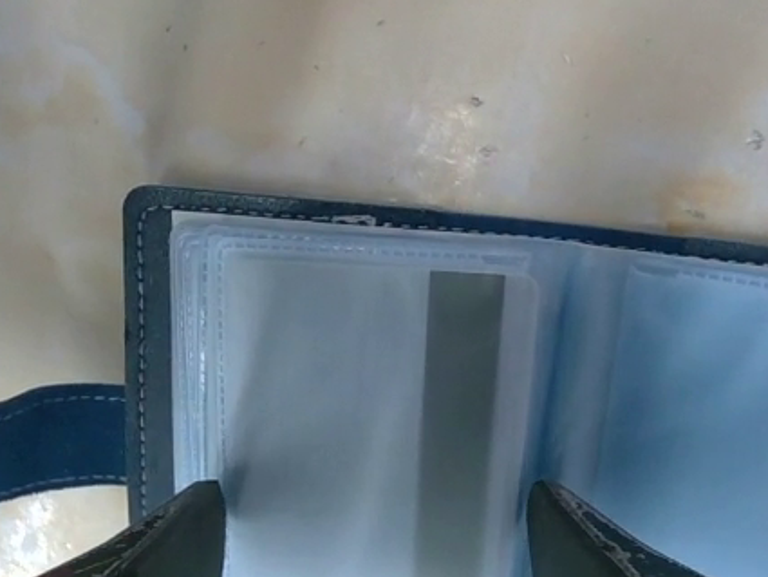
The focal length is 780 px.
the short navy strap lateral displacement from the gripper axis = 2.4 in to the left
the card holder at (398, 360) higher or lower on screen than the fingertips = higher
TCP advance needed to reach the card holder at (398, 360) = 0.5 in
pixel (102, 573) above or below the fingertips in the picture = below
